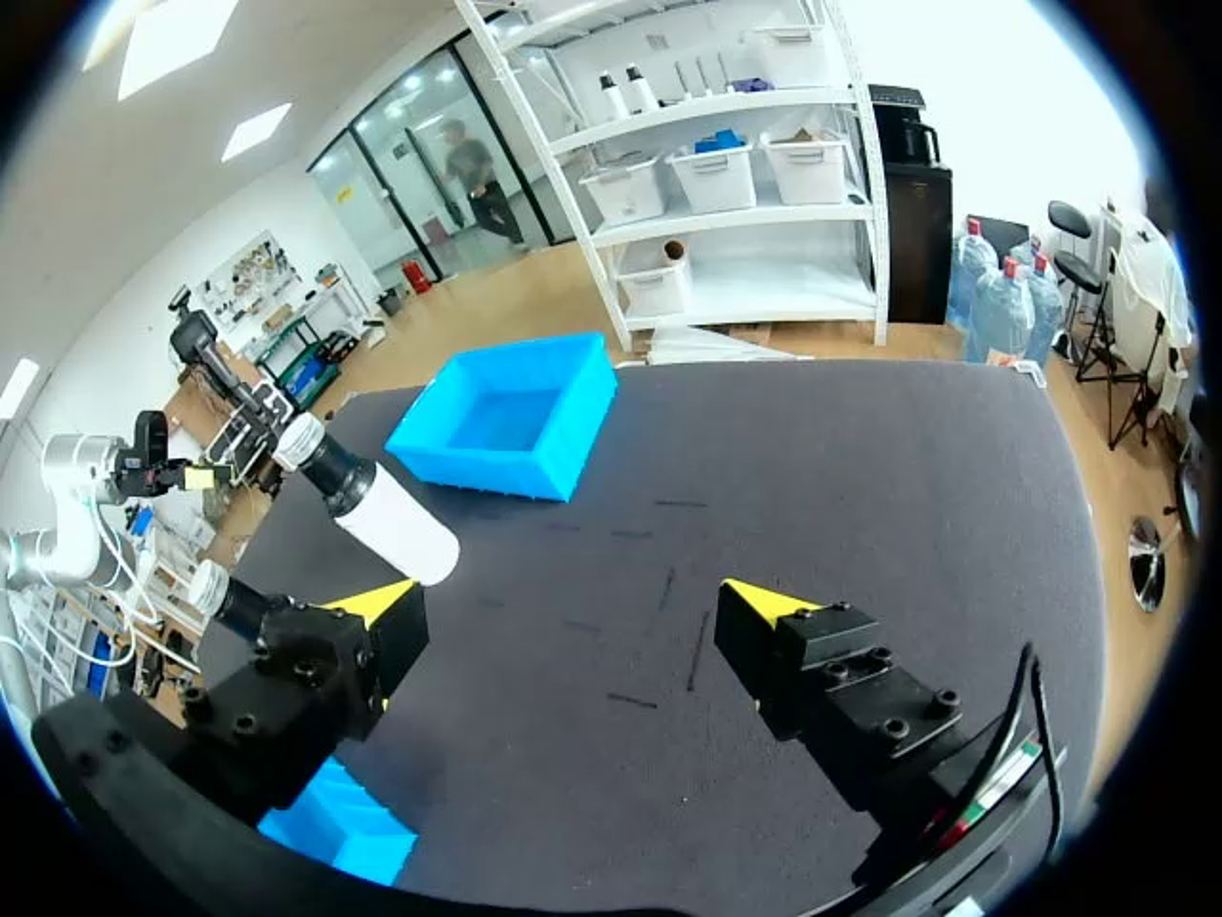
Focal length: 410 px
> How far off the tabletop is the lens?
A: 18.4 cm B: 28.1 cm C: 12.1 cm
B
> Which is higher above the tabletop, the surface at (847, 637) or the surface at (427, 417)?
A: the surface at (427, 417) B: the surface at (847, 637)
B
